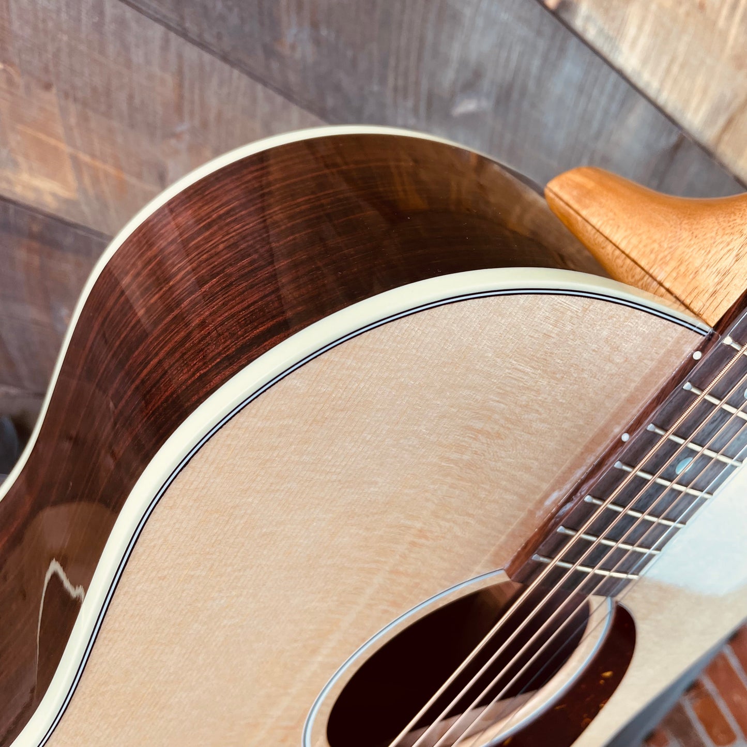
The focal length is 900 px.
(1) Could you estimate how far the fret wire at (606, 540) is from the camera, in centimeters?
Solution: It's roughly 46.2 centimeters from the lens.
